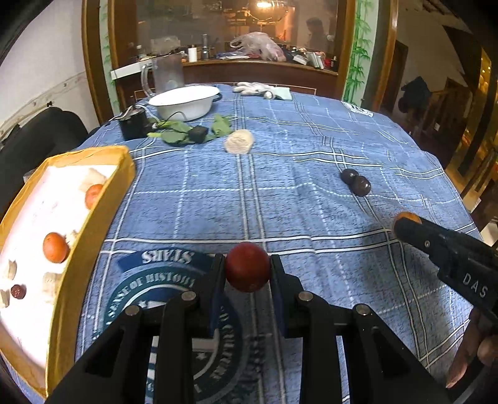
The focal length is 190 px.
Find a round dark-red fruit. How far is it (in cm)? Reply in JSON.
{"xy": [246, 263], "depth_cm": 10.3}
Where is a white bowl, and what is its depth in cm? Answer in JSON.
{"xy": [190, 103], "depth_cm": 30.2}
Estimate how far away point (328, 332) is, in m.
0.05
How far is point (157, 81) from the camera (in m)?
0.37
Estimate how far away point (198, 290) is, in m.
0.08
